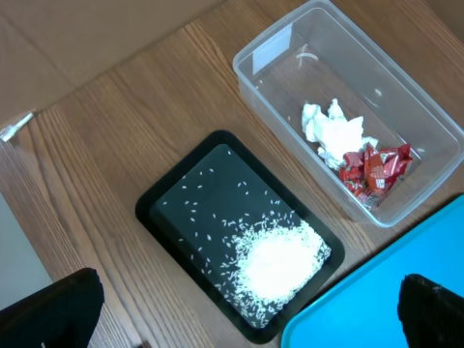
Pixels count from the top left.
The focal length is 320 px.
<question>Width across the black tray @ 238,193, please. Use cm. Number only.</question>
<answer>19.8</answer>
